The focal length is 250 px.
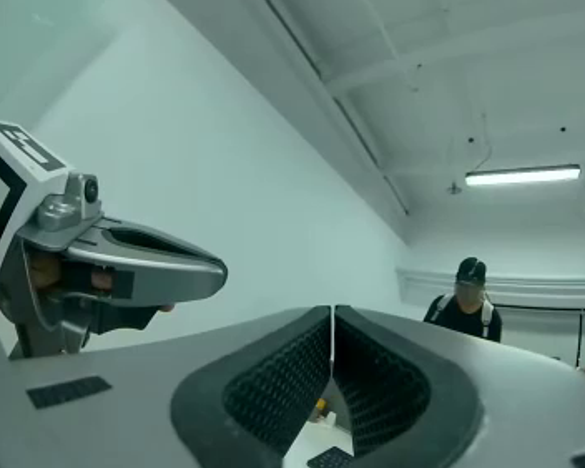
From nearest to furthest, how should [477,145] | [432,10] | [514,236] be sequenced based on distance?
1. [432,10]
2. [477,145]
3. [514,236]

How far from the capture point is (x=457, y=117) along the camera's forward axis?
2.169 metres

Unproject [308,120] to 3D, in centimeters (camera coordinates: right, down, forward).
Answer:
(14.3, -119.3, 244.1)

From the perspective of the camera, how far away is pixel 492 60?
1.422m

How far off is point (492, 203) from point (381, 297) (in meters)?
2.242

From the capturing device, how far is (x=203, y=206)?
1.502 m

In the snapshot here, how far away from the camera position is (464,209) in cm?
335.1

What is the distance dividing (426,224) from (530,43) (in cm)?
305.0

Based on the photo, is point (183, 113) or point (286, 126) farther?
point (286, 126)

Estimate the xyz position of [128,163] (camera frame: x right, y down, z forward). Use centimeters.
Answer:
(-86.4, -32.9, 118.4)

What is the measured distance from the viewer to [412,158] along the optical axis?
118.48 inches

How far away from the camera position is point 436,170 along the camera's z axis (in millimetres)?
2783

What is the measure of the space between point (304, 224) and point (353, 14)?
2002mm

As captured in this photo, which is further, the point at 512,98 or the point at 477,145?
the point at 477,145

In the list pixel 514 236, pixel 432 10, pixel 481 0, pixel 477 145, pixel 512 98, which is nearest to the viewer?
pixel 481 0

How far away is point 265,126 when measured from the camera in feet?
5.910

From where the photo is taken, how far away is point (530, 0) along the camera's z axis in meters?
0.794

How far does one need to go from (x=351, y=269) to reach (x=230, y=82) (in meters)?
2.087

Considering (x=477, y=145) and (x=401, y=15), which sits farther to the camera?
(x=477, y=145)

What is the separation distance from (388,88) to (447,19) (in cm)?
99.5

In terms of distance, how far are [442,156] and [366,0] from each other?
2.230 metres

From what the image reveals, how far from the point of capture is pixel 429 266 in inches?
139.35

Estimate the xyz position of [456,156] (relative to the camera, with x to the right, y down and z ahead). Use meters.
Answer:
(2.032, -0.909, 2.577)
